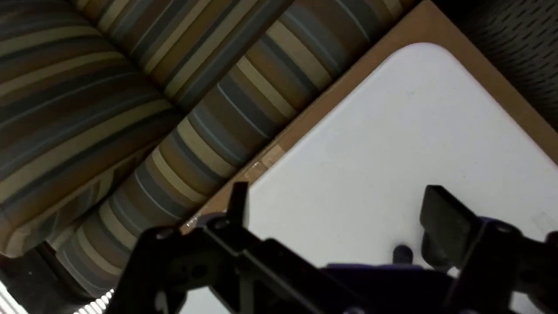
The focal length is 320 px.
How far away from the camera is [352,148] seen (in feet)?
1.390

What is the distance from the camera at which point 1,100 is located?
515 mm

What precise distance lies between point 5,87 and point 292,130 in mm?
479

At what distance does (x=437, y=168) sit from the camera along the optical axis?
406mm

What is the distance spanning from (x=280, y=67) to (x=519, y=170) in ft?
1.136

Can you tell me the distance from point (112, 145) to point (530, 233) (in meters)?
0.644

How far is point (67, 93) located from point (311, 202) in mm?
472

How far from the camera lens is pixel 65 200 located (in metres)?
0.520

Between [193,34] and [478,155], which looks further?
[193,34]

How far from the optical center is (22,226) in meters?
0.498

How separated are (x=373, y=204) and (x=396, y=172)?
51 mm

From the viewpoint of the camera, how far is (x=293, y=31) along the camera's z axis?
1.575ft

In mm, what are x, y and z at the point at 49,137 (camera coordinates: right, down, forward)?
(-378, -34, 523)

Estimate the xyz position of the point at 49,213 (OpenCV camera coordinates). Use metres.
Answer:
(-0.370, 0.089, 0.512)

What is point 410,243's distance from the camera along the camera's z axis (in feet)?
1.387

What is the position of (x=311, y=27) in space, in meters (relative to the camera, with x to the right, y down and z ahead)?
(0.046, -0.193, 0.472)

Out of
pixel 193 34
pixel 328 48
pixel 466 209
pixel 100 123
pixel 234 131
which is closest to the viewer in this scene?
pixel 466 209

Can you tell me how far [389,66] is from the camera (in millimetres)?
407

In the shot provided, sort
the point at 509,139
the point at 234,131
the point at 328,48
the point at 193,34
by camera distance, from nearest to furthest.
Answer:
the point at 509,139
the point at 328,48
the point at 234,131
the point at 193,34

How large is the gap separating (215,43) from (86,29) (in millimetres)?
273

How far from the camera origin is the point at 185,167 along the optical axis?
53.8 cm

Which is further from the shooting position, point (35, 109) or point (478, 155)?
point (35, 109)

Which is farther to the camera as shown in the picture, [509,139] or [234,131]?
[234,131]
